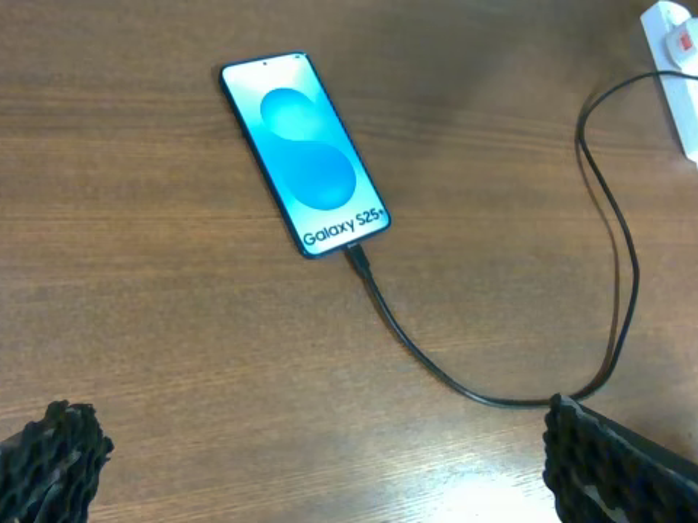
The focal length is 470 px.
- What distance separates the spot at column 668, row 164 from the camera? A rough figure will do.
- Approximately 52 cm.
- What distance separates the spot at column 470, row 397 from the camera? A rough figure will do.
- Approximately 34 cm.
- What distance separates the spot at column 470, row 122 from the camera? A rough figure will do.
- Approximately 43 cm.
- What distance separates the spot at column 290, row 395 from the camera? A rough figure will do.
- Approximately 29 cm.
